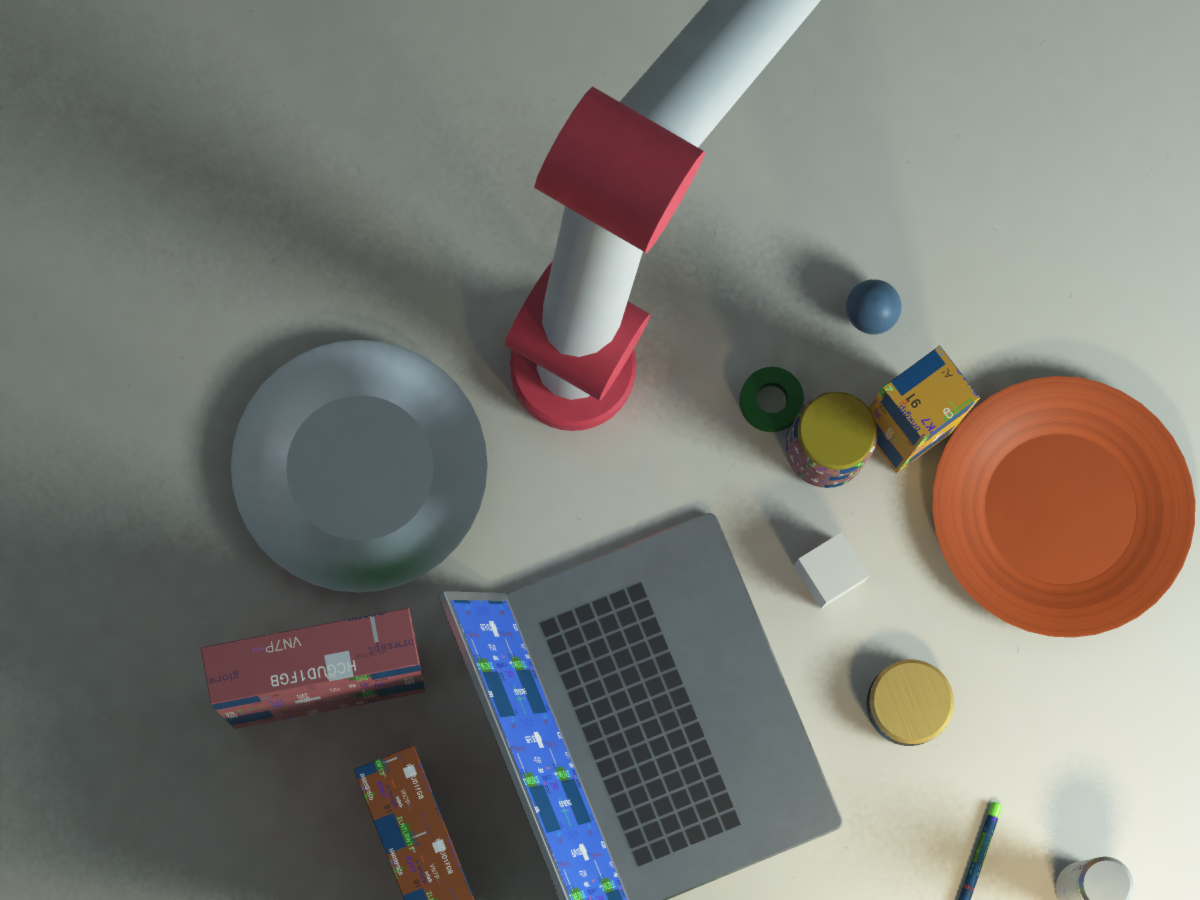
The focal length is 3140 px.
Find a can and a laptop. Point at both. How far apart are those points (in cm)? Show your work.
Can: pixel (910, 702), depth ≈ 314.4 cm
Laptop: pixel (644, 718), depth ≈ 315.5 cm
Offset across the image ≈ 26.6 cm
Depth offset = 315.5 - 314.4 = 1.1 cm
Total distance = √(offset across the image² + depth offset²) = √(26.6² + 1.1²) = 26.6 cm
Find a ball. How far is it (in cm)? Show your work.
Position in the image: (873, 306)
Opposite edges: (861, 331), (886, 282)
Apparent size = √((886 - 861)² + (331 - 282)²) = 55 px
Physical size ≈ 5.6 cm
Depth = focal length × physical size / apparent size = 3140 × 5.6 / 55 = 319.7 cm
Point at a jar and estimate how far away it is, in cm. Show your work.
Position in the image: (831, 439)
Opposite edges: (797, 416), (865, 462)
Apparent size = √((865 - 797)² + (462 - 416)²) = 82 px
Physical size ≈ 8.1 cm
Depth = focal length × physical size / apparent size = 3140 × 8.1 / 82 = 310.2 cm
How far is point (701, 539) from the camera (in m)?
3.188
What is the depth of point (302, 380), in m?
3.201
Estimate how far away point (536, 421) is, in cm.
321.5
